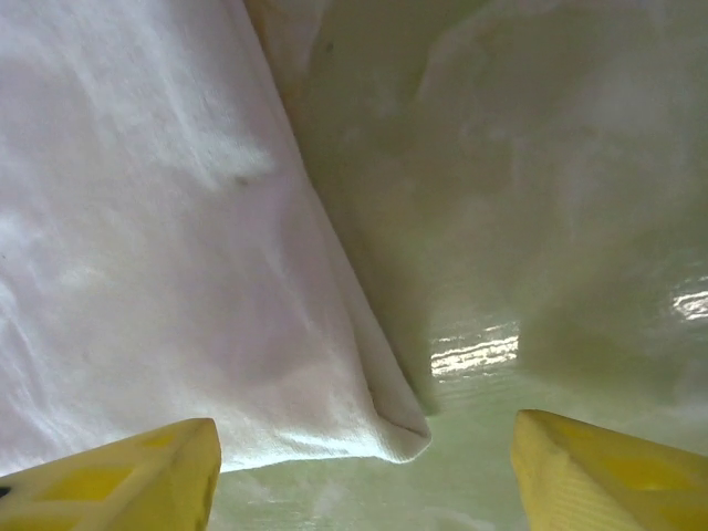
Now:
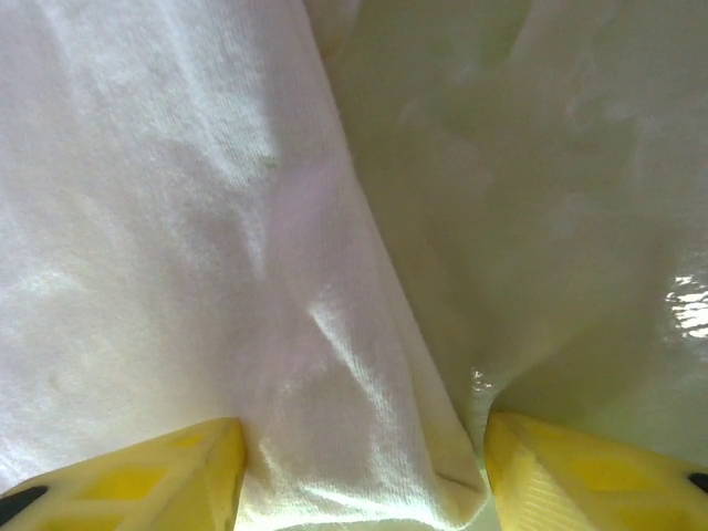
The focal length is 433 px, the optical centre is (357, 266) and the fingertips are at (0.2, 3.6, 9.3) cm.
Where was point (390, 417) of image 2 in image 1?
[339, 368]
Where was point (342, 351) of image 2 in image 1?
[300, 319]
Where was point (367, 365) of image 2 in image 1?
[319, 328]
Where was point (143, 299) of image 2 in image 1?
[154, 289]
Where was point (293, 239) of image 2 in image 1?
[261, 240]
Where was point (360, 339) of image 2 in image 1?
[313, 308]
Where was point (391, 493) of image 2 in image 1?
[345, 429]
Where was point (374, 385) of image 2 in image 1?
[325, 343]
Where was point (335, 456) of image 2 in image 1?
[301, 404]
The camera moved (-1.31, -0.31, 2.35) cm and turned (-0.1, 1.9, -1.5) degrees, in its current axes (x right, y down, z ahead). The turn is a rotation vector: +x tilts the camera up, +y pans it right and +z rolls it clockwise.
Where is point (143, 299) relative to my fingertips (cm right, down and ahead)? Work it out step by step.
Match in image 1: (154, 289)
Lens distortion: small
Without the rotation = (154, 289) rotated by (0.1, -1.9, 1.5) degrees = (136, 283)
Parallax in y = 283 - 299 = -16 px
Pixels from centre = 283 - 266 = 17 px
Depth = (focal length * move down - pixels from centre * move ahead) / parallax = (433 * (-0.31) - 17 * 2.35) / (-16) = (-134.23 - 39.95) / (-16) = -174.18 / (-16) = 10.9 cm
Right of the camera = (x - centre x) * depth / focal length = (143 - 357) * 10.9 / 433 = -5.4 cm
Down from the camera = (y - centre y) * depth / focal length = (299 - 266) * 10.9 / 433 = 0.8 cm
From the fingertips = (right, down, depth) - fingertips = (-5.4, 0.8, 10.9) - (0.2, 3.6, 9.3) = (-5.6, -2.8, 1.6) cm
Would closing now pinch that exact spot? no
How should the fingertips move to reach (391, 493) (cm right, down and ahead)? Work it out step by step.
Match in image 1: (345, 429)
Lens distortion: small
Without the rotation = (345, 429) rotated by (0.1, -1.9, 1.5) degrees = (326, 428)
Parallax in x = 326 - 391 = -65 px
Pixels from centre = 326 - 357 = -31 px
Depth = (focal length * move right - pixels from centre * move ahead) / parallax = (433 * (-1.31) - (-31) * 2.35) / (-65) = (-567.23 - (-72.85)) / (-65) = -494.38 / (-65) = 7.6 cm
Right of the camera = (x - centre x) * depth / focal length = (391 - 357) * 7.6 / 433 = 0.6 cm
Down from the camera = (y - centre y) * depth / focal length = (493 - 266) * 7.6 / 433 = 4.0 cm
From the fingertips = (right, down, depth) - fingertips = (0.6, 4.0, 7.6) - (0.2, 3.6, 9.3) = (0.4, 0.4, -1.7) cm
Would closing now pinch that exact spot? yes
